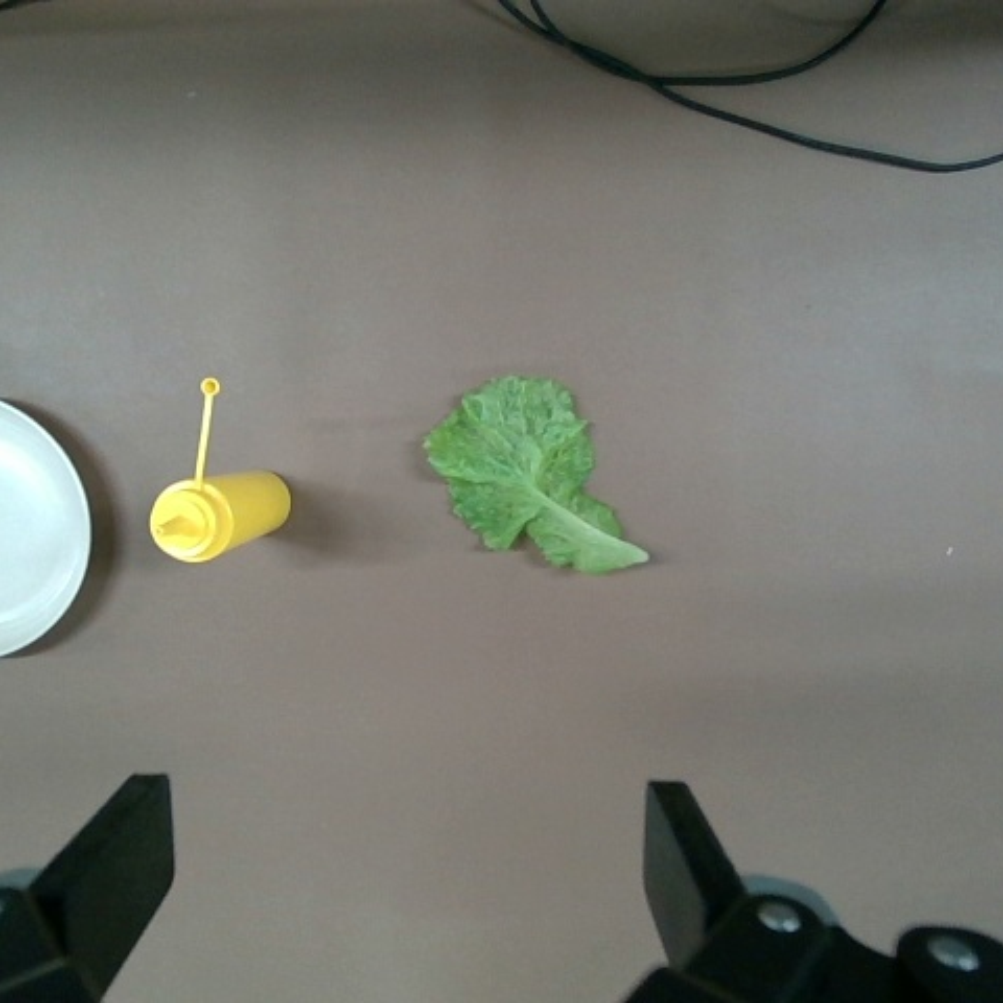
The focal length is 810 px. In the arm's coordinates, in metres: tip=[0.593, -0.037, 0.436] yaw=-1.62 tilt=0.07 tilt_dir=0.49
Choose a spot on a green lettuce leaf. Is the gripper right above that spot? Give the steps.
Green lettuce leaf: pixel (512, 450)
Going straight down, the gripper lands at: (471, 552)
Gap right in the picture ≈ 0.031 m
Gap up in the picture ≈ 0.075 m
Picture right, in the arm's axes = (cos(yaw), sin(yaw)) = (cos(-1.62), sin(-1.62)) = (-0.049, -0.999)
Picture up, in the arm's axes = (-sin(yaw), cos(yaw)) = (0.999, -0.049)
Move = gap right × picture right + gap up × picture up = 0.031 × (-0.049, -0.999) + 0.075 × (0.999, -0.049) = (0.073, -0.035) m
Target = tip + move = (0.593, -0.037) + (0.073, -0.035) = (0.666, -0.072) m
Distance to move = √(0.073² + (-0.035)²) = 0.081 m
Lined up (within 0.02 m)? 0.081 ≥ 0.02, so no
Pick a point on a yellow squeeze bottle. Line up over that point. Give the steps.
Yellow squeeze bottle: pixel (201, 517)
Going straight down, the gripper lands at: (471, 552)
Gap right in the picture ≈ -0.145 m
Gap up in the picture ≈ 0.038 m
Picture right, in the arm's axes = (cos(yaw), sin(yaw)) = (cos(-1.62), sin(-1.62)) = (-0.049, -0.999)
Picture up, in the arm's axes = (-sin(yaw), cos(yaw)) = (0.999, -0.049)
Move = gap right × picture right + gap up × picture up = -0.145 × (-0.049, -0.999) + 0.038 × (0.999, -0.049) = (0.045, 0.143) m
Target = tip + move = (0.593, -0.037) + (0.045, 0.143) = (0.638, 0.106) m
Distance to move = √(0.045² + 0.143²) = 0.150 m
Already lined up (within 0.02 m)? 0.150 ≥ 0.02, so no
